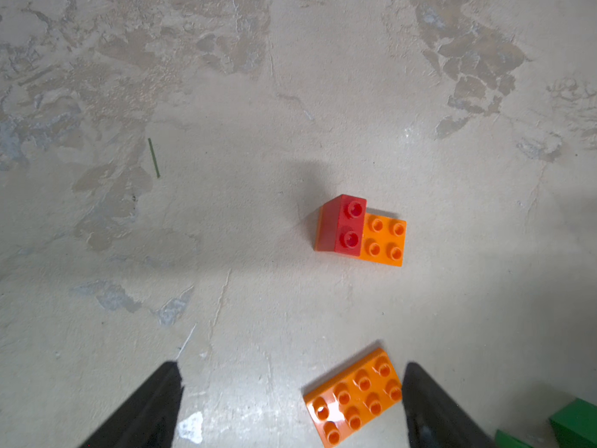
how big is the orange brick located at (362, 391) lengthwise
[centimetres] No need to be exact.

about 6 centimeters

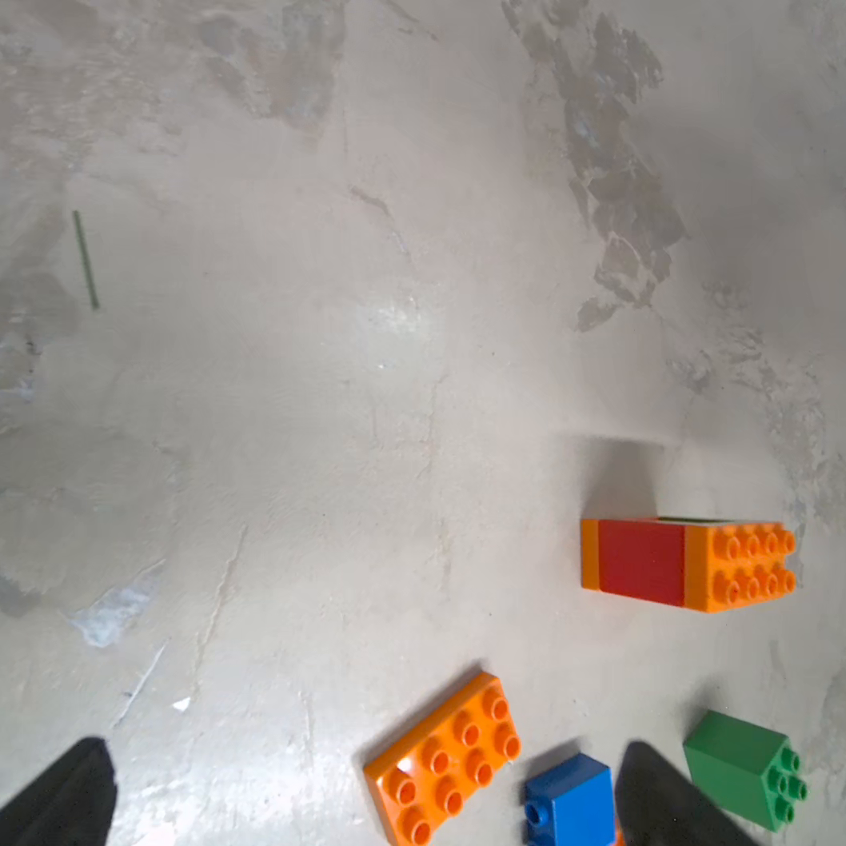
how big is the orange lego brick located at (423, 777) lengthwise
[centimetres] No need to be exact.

about 6 centimeters

